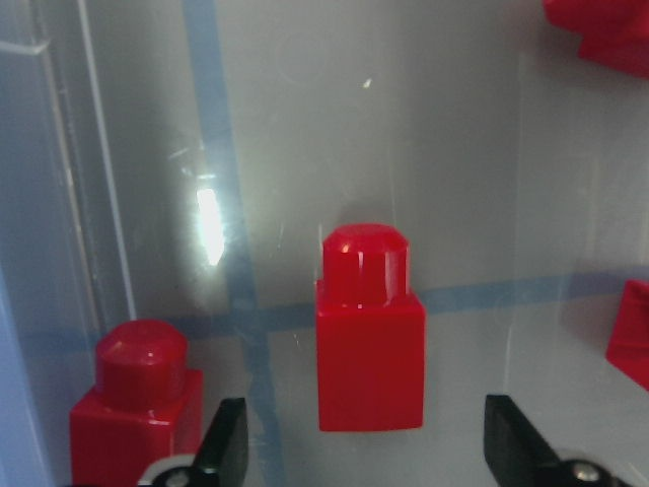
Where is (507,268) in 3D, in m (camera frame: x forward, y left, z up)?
(0.167, -0.063, -0.009)

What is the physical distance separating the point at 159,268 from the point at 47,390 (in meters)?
0.050

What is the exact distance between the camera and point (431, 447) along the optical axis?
0.601 ft

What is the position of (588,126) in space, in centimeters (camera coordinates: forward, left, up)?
(15.6, -8.7, 3.9)

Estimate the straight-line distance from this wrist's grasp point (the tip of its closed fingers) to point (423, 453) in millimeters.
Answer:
41

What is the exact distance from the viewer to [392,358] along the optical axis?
0.433 ft

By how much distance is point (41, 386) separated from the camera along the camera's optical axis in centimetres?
14.5

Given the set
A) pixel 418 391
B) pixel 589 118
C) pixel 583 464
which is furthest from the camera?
pixel 589 118

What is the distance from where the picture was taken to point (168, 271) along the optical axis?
6.37 inches

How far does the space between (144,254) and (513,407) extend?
128mm

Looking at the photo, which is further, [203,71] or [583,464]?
[203,71]

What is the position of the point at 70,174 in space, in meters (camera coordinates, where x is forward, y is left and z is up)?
(0.153, 0.084, 0.022)

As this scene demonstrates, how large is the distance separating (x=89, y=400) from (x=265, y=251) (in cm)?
7.0

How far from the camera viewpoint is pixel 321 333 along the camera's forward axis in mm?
131

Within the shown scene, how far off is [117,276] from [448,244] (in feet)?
0.378

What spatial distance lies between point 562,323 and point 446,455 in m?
0.068

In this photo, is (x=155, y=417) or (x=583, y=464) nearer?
(x=583, y=464)

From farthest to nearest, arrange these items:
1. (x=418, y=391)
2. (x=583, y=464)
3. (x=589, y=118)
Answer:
(x=589, y=118)
(x=418, y=391)
(x=583, y=464)

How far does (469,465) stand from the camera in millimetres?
186

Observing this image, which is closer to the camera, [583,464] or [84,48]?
[583,464]

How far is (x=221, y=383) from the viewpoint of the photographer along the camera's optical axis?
0.172 metres

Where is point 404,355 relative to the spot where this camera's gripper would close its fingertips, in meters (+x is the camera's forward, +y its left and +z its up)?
(-0.028, -0.009, 0.027)

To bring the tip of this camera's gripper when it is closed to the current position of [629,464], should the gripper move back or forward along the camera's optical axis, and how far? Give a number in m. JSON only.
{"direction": "forward", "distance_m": 0.028}

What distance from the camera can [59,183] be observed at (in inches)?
5.96

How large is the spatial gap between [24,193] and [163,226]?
0.135 feet

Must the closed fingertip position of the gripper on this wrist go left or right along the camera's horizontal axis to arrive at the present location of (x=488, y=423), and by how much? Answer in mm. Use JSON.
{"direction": "right", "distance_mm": 38}

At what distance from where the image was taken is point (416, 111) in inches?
6.02
